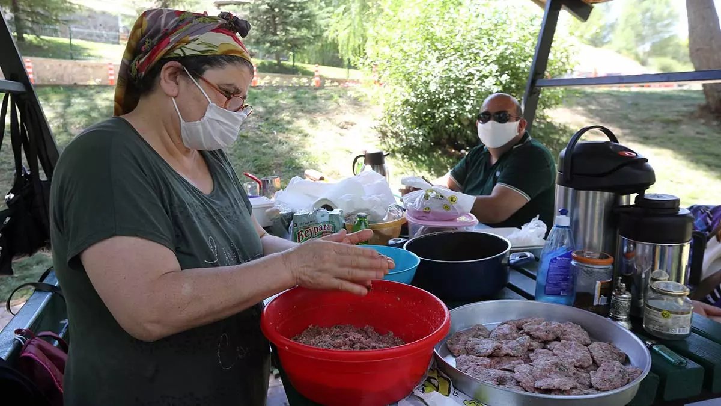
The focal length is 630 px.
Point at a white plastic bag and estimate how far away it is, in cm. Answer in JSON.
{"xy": [340, 195], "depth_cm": 219.1}
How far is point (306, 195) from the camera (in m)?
2.340
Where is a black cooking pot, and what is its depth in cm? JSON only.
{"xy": [462, 264], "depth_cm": 141.6}
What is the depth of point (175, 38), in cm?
127.2
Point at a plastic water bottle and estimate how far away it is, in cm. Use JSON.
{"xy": [557, 264], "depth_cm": 144.1}
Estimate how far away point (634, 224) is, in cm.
136.6
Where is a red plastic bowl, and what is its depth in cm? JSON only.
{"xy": [357, 366], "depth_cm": 101.4}
